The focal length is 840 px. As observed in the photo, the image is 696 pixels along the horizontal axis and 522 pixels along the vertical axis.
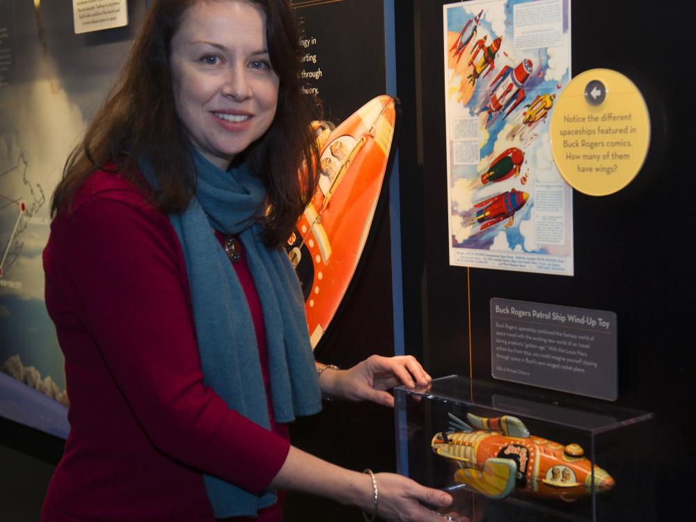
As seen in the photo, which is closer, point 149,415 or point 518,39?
point 149,415

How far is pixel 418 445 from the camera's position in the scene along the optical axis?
1.79 meters

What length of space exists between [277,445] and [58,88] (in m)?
2.07

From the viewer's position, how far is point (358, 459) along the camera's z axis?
235 cm

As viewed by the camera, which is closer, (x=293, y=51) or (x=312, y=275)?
(x=293, y=51)

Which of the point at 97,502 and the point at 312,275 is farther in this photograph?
the point at 312,275

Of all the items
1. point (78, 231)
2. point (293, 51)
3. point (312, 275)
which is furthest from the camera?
point (312, 275)

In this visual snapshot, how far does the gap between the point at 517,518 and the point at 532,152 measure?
0.75 meters

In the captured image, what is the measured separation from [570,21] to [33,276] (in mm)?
2339

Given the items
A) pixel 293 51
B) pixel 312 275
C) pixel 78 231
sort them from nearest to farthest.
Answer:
pixel 78 231
pixel 293 51
pixel 312 275

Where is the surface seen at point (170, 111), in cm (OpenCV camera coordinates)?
(-31, -26, 144)

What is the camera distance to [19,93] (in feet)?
10.3

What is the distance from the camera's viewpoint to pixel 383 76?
6.81ft

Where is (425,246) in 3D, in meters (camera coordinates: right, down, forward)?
(0.19, -0.04, 2.07)

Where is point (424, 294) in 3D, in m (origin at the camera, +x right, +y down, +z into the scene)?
(0.19, 0.08, 2.10)

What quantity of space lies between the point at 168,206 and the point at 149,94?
22 centimetres

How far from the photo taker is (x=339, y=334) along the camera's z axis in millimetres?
2312

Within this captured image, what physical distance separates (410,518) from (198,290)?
540 mm

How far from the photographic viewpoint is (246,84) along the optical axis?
146cm

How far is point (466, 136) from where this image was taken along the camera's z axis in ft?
6.28

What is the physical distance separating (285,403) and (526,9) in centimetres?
95

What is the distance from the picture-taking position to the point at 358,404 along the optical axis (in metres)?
2.33

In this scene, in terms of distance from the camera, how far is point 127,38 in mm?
2732
